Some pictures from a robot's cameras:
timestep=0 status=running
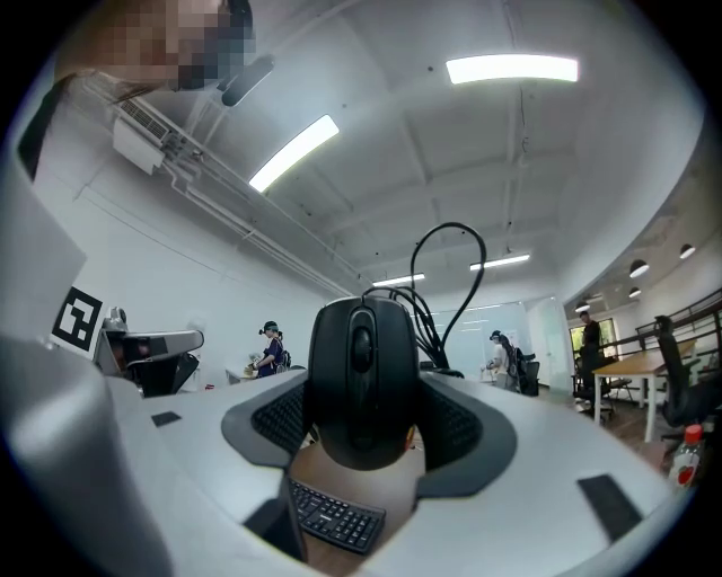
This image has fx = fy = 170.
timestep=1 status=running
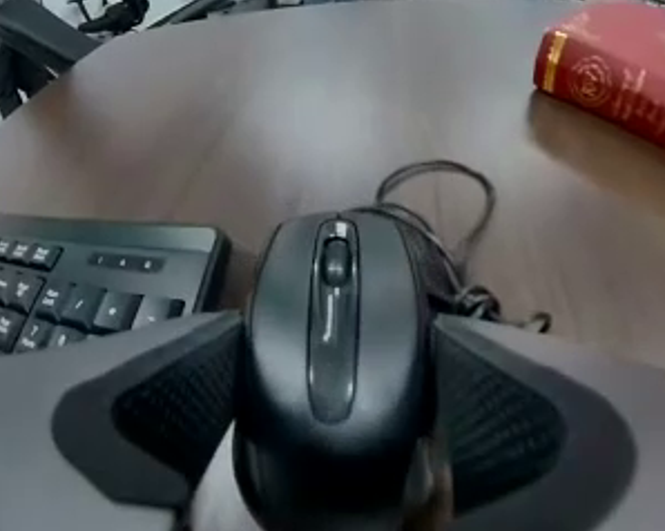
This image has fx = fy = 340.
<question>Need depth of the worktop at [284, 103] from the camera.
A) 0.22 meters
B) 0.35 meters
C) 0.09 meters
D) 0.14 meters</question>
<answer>A</answer>
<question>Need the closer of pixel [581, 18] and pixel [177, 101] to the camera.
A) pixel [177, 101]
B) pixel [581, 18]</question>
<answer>B</answer>
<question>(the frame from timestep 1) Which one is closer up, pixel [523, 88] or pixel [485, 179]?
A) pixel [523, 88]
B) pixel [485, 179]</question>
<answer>B</answer>
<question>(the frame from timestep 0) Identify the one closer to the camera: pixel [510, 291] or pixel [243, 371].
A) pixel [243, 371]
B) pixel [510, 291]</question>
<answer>A</answer>
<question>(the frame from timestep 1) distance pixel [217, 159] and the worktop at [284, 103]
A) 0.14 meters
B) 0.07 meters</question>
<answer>B</answer>
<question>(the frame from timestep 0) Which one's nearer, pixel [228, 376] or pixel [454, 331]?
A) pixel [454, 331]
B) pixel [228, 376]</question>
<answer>B</answer>
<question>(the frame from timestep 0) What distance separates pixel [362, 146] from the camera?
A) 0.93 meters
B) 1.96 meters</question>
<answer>B</answer>
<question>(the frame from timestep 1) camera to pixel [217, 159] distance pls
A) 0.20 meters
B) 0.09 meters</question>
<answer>A</answer>
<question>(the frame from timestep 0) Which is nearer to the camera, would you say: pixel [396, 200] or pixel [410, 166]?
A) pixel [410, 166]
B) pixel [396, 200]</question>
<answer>A</answer>
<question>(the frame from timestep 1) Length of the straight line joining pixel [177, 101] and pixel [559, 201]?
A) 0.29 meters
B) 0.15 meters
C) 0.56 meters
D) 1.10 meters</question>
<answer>A</answer>
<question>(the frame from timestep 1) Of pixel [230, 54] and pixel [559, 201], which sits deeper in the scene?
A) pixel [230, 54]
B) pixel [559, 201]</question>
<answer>A</answer>
